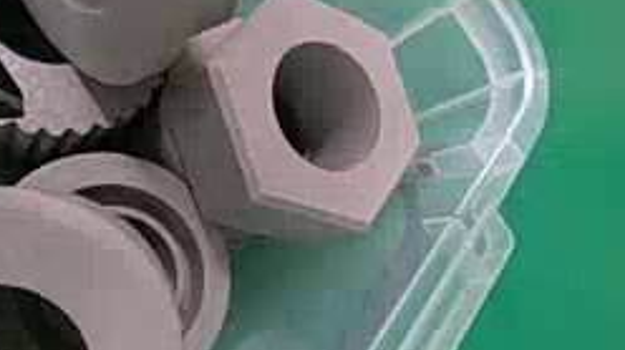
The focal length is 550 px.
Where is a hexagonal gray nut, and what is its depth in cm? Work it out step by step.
Location: (338, 139)
Edge pixels: (235, 227), (342, 13)
Apparent size = sqrt((342 - 235)^2 + (227 - 13)^2) = 239 px
True size ≈ 9.5 cm
Distance from the camera = focal length * true size / apparent size = 550 * 9.5 / 239 = 21.9 cm
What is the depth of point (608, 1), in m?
0.51
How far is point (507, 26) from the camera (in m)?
0.21
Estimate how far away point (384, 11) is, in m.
0.23
